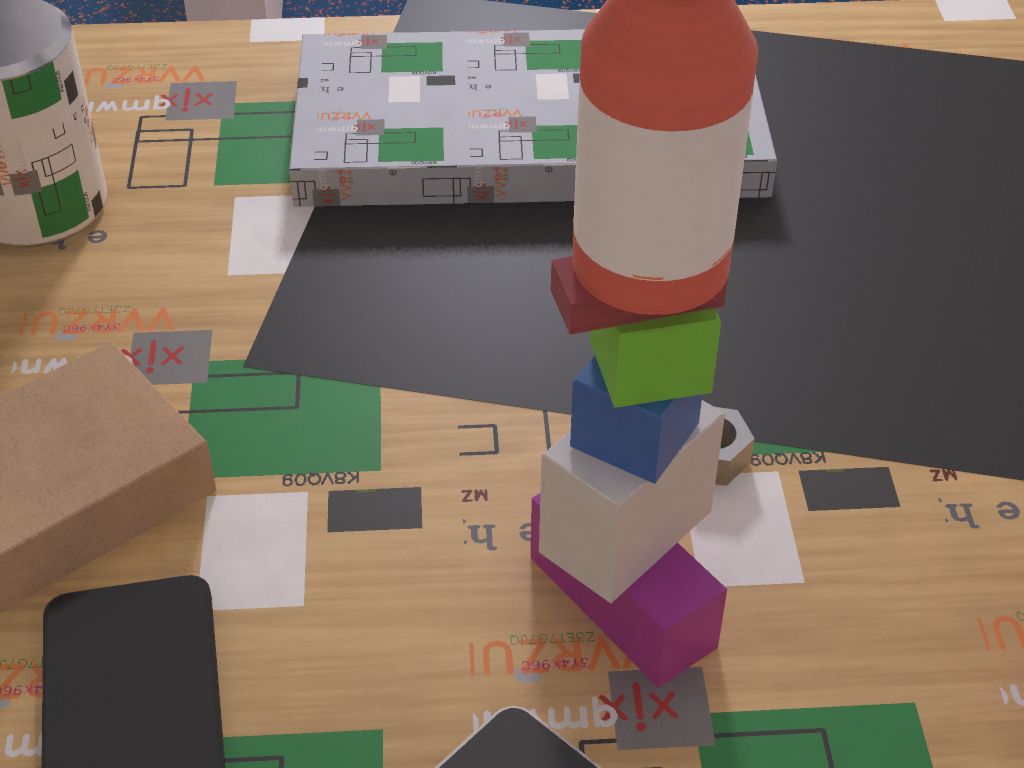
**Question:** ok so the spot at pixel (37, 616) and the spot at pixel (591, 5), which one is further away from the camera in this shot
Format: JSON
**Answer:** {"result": "spot at pixel (591, 5)"}

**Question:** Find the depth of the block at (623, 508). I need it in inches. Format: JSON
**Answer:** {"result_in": 23.6}

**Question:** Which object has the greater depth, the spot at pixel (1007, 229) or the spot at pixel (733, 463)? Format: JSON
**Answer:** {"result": "spot at pixel (1007, 229)"}

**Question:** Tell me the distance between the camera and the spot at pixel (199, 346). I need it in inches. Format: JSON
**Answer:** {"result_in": 31.3}

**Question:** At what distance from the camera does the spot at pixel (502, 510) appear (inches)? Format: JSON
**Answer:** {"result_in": 28.4}

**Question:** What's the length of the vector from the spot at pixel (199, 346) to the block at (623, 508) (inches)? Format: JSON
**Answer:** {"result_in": 11.2}

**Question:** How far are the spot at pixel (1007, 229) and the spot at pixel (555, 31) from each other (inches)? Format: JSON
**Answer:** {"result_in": 11.0}

